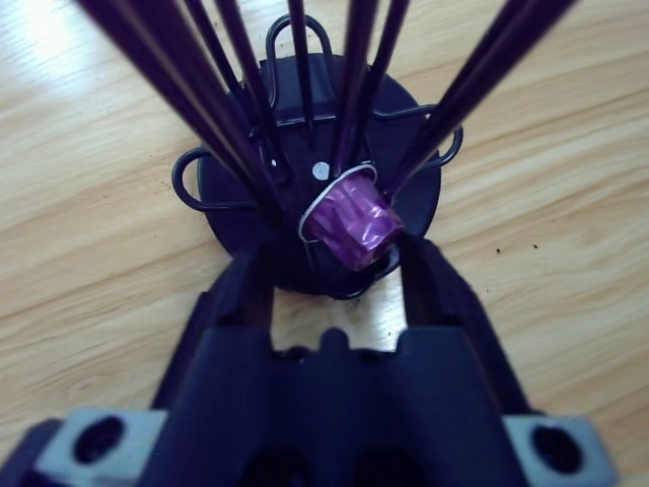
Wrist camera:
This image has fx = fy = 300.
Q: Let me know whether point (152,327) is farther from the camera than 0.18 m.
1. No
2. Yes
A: 1. No
